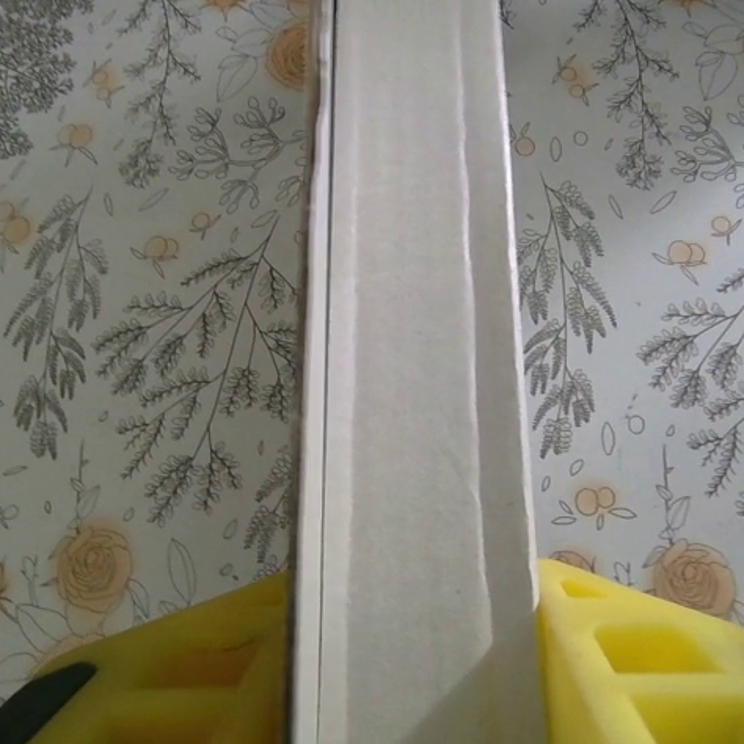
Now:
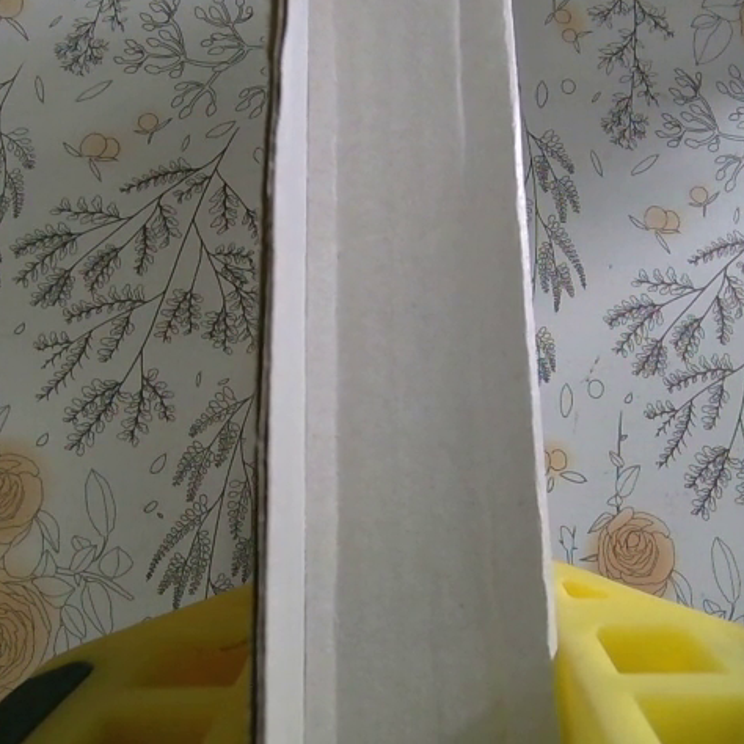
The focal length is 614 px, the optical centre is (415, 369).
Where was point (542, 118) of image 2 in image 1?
[558, 171]
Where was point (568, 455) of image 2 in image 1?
[616, 492]
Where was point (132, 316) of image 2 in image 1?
[198, 395]
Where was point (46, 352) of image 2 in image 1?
[127, 435]
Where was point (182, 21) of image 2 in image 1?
[224, 128]
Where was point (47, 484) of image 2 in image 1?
[135, 555]
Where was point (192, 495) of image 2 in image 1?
[262, 556]
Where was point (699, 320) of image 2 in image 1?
[734, 347]
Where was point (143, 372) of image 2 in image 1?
[211, 446]
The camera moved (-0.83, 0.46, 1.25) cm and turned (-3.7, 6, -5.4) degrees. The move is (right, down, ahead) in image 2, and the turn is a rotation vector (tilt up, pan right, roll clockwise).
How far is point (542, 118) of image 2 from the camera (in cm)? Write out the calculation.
In image 1: (558, 171)
Lens distortion: small
Corrected for the turn = (558, 171) rotated by (3.7, -6, 5.4) degrees = (514, 142)
Disparity in x = 514 - 542 = -28 px
Pixels from centre = 514 - 415 = 99 px
Depth = (focal length * move right - pixels from centre * move ahead) / disparity = (614 * (-0.83) - 99 * 1.25) / (-28) = (-509.62 - 123.75) / (-28) = -633.37 / (-28) = 22.6 cm
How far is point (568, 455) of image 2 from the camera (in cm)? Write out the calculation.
In image 1: (616, 492)
Lens distortion: small
Corrected for the turn = (616, 492) rotated by (3.7, -6, 5.4) degrees = (535, 463)
Disparity in x = 535 - 568 = -33 px
Pixels from centre = 535 - 415 = 120 px
Depth = (focal length * move right - pixels from centre * move ahead) / disparity = (614 * (-0.83) - 120 * 1.25) / (-33) = (-509.62 - 150) / (-33) = -659.62 / (-33) = 20.0 cm
